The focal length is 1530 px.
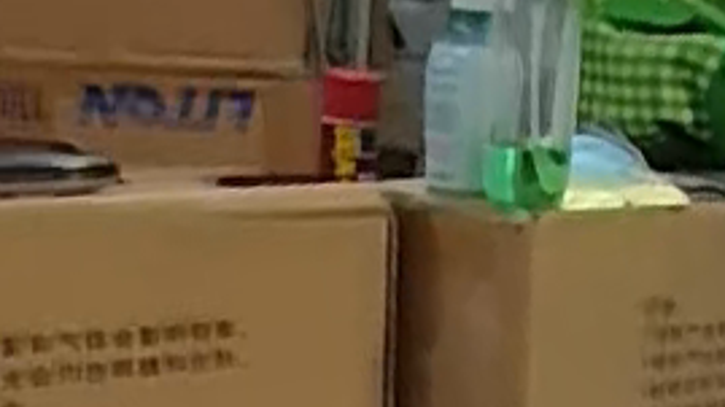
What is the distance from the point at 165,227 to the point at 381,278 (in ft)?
0.311

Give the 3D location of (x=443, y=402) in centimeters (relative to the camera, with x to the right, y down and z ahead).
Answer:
(3.2, 8.0, 61.1)

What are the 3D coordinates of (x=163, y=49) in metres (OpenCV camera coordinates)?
(-0.103, -0.080, 0.806)

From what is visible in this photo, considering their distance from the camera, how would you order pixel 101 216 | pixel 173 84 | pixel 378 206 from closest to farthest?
1. pixel 101 216
2. pixel 378 206
3. pixel 173 84

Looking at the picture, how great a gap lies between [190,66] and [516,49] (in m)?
0.236

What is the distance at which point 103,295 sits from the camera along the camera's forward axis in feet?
1.884

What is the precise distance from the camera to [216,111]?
0.817 meters

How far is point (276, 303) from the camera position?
1.964 feet

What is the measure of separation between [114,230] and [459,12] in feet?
0.576

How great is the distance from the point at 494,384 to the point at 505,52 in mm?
137

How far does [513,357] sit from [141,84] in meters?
0.305

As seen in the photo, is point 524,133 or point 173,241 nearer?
point 173,241

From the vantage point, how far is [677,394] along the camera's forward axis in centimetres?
63.3

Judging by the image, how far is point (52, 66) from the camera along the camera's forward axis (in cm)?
82.5

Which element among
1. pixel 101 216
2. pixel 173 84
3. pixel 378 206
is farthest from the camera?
pixel 173 84

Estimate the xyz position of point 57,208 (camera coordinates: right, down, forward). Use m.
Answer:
(-0.109, 0.002, 0.557)

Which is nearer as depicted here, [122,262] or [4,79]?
[122,262]

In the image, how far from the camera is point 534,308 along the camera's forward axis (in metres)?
0.584

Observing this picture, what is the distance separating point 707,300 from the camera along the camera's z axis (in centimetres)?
63.4

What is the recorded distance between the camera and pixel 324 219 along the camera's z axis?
0.600 metres

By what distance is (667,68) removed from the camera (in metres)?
0.682

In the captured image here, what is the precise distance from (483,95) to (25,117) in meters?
0.281
